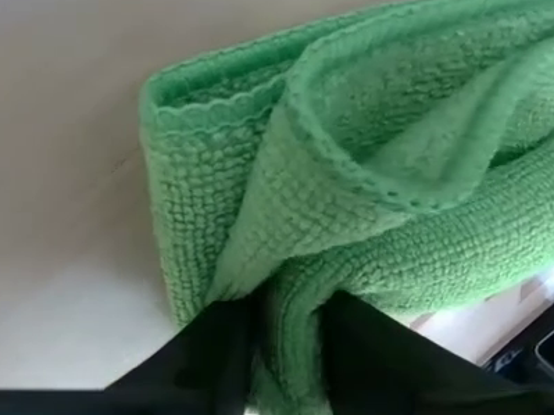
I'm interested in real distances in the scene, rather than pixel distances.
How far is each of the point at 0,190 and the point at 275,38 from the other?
0.050 metres

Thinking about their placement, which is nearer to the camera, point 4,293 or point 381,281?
point 4,293

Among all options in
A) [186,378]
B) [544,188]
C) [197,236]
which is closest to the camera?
[186,378]

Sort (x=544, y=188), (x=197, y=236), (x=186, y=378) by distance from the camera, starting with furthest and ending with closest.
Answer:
(x=544, y=188) > (x=197, y=236) > (x=186, y=378)

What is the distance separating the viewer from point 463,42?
0.310 ft

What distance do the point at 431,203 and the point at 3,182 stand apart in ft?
0.224

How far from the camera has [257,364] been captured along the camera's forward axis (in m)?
0.096

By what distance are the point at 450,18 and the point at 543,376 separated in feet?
0.892

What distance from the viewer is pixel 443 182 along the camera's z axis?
0.085 meters

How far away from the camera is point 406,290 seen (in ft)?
0.314

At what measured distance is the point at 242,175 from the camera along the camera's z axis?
0.079 metres

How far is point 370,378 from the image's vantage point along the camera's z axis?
0.071 m

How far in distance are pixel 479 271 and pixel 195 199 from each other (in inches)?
2.51

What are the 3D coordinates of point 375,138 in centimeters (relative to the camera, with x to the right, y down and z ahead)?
(1.9, -1.4, 9.2)

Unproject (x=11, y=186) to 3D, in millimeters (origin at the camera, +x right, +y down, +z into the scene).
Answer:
(-38, -3, 62)

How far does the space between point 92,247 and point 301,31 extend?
0.170 ft

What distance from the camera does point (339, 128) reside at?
0.086m

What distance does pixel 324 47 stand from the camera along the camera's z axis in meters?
0.079

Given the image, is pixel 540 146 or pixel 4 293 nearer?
pixel 4 293

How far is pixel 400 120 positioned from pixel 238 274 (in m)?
0.045

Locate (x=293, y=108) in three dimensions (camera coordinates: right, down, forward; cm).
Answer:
(0.2, -1.6, 7.3)

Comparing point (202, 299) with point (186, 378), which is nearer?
point (186, 378)

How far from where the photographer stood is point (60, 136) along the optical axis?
0.063 metres
